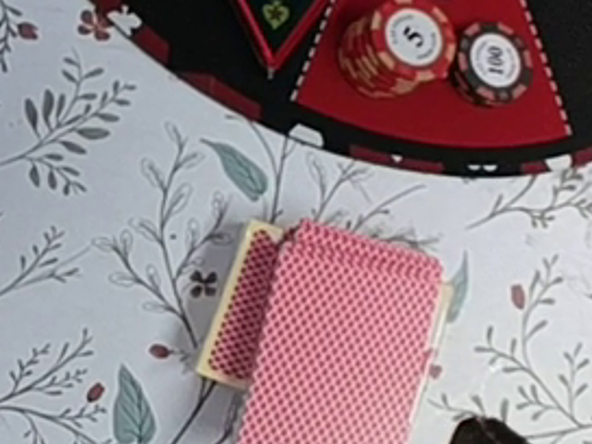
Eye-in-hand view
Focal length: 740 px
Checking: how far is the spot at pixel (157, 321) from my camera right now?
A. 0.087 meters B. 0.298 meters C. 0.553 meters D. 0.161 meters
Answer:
B
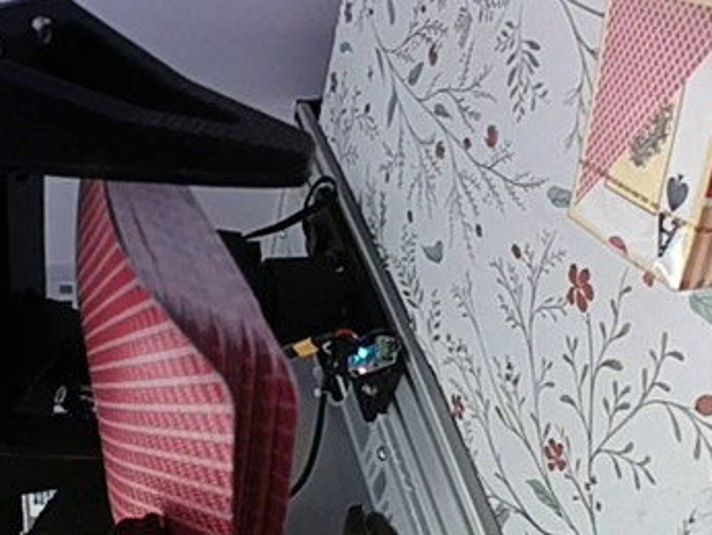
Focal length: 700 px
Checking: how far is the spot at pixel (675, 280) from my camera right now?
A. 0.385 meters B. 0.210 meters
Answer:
B
